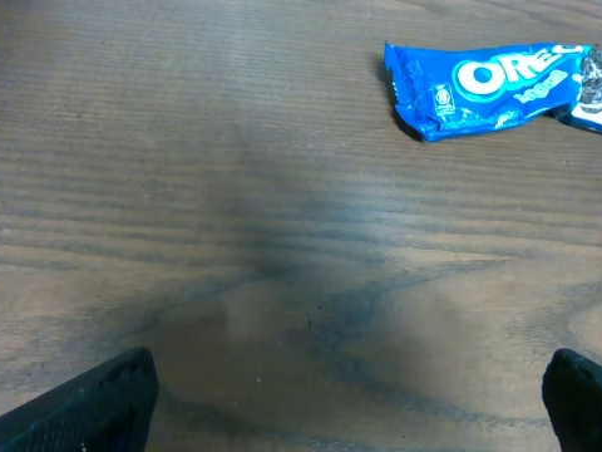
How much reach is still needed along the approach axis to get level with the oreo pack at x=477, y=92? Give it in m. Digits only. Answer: 0.156
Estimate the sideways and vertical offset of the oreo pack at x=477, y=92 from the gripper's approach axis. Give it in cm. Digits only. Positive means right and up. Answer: 7.0, 4.1
